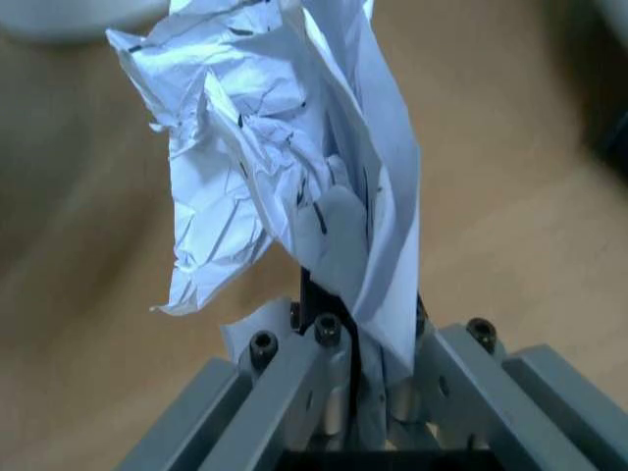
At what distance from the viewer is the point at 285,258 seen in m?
0.237
